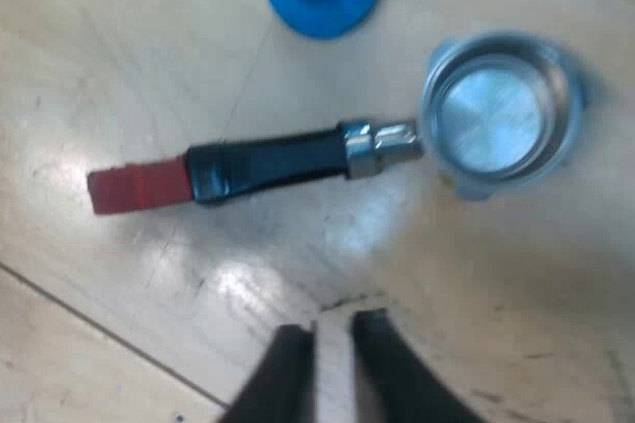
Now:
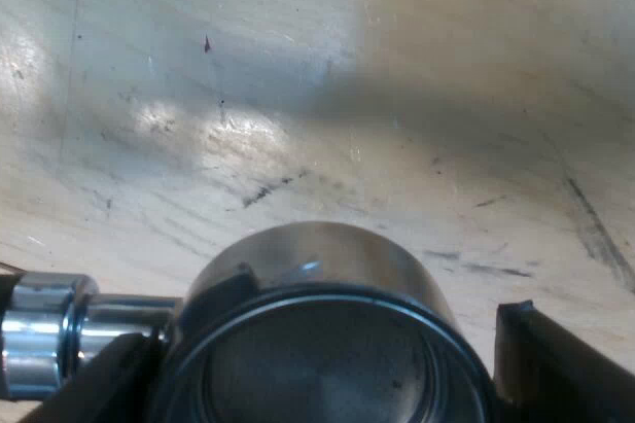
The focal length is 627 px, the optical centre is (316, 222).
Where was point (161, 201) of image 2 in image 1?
[246, 292]
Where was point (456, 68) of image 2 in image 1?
[527, 236]
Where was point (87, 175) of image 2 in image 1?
[189, 256]
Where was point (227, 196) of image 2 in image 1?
[306, 300]
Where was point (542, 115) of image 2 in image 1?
[593, 291]
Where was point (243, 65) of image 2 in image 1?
[351, 194]
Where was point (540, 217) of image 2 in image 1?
[579, 380]
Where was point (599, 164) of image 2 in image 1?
out of view
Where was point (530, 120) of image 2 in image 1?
[582, 293]
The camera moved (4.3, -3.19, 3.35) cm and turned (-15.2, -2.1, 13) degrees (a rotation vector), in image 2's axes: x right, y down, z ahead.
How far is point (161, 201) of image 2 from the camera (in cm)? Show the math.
Same point in image 1: (246, 292)
Lens distortion: small
Corrected for the turn = (246, 292) rotated by (15.2, 2.1, -13) degrees = (268, 138)
Disparity in x = 268 − 161 = 107 px
Pixels from centre = 268 − 316 = -48 px
Depth = (focal length × move right − pixels from centre × move ahead) ÷ disparity = (627 × 4.3 − (-48) × 3.35) ÷ 107 = (2696.1 − (-160.8)) ÷ 107 = 2856.9 ÷ 107 = 26.7 cm
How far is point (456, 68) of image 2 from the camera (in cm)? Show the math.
Same point in image 1: (527, 236)
Lens distortion: small
Corrected for the turn = (527, 236) rotated by (15.2, 2.1, -13) degrees = (540, 13)
Disparity in x = 540 − 456 = 84 px
Pixels from centre = 540 − 316 = 224 px
Depth = (focal length × move right − pixels from centre × move ahead) ÷ disparity = (627 × 4.3 − 224 × 3.35) ÷ 84 = (2696.1 − 750.4) ÷ 84 = 1945.7 ÷ 84 = 23.2 cm
